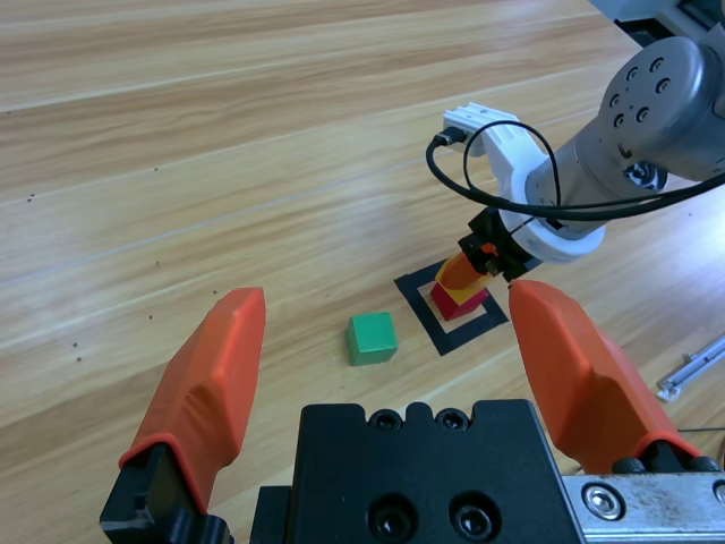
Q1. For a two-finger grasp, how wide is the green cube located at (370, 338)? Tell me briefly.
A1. About 4.8 cm.

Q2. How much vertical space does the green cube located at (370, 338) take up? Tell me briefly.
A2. It stands 4.1 cm high.

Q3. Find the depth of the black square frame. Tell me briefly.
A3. Maybe 52.2 cm.

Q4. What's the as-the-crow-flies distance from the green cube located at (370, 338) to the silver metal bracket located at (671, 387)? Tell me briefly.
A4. About 36.1 cm.

